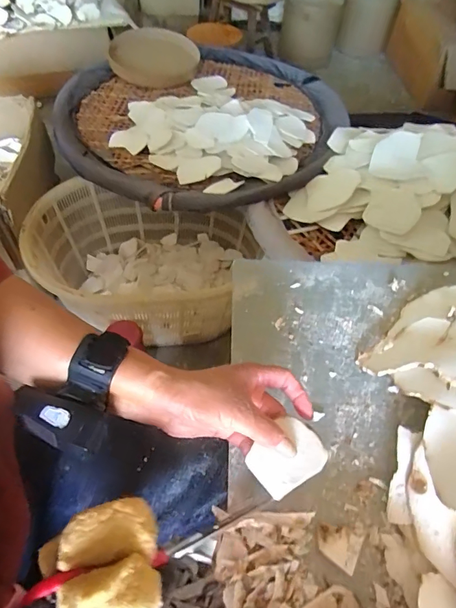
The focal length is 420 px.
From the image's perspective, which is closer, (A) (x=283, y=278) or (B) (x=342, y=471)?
(B) (x=342, y=471)

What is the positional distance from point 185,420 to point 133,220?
1017 mm

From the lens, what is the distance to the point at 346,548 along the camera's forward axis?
13.60 inches

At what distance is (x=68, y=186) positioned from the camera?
43.38 inches

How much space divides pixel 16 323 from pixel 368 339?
0.36 metres

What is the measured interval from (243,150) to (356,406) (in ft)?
2.76

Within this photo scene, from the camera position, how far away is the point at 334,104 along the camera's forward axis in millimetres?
1423

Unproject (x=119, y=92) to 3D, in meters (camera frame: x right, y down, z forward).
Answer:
(-0.363, -0.708, 1.403)

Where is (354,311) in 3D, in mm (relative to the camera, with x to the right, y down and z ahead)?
(154, 9, 509)

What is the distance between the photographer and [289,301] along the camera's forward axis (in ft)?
1.70

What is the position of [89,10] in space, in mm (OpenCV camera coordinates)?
(-634, -1340, 1910)

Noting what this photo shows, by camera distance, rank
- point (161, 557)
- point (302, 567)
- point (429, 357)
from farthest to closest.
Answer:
point (429, 357), point (302, 567), point (161, 557)

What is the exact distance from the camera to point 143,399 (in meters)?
0.33

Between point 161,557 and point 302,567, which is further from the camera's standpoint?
point 302,567

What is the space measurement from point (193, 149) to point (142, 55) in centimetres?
70.6

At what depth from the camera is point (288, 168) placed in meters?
1.10

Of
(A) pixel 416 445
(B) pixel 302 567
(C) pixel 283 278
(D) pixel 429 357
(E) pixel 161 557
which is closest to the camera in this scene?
(E) pixel 161 557

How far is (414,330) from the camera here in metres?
0.47

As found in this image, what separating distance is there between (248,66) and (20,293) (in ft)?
5.25

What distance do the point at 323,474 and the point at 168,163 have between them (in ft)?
3.13

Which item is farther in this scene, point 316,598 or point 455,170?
point 455,170

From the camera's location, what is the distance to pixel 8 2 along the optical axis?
1803mm

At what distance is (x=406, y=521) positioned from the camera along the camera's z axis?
0.36 m
